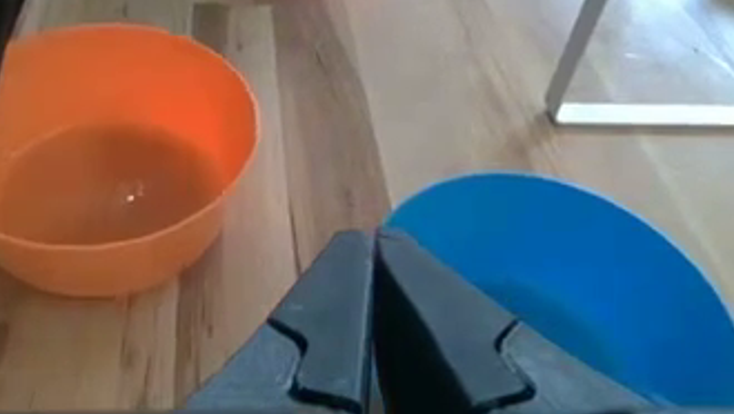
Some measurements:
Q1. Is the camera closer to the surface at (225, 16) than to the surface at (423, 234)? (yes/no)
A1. no

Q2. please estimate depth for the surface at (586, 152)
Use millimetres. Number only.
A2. 363

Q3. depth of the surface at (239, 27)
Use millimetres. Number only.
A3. 392

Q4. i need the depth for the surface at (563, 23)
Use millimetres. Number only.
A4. 441

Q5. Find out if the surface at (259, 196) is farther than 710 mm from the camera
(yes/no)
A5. no

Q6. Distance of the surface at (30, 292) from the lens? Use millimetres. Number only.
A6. 263

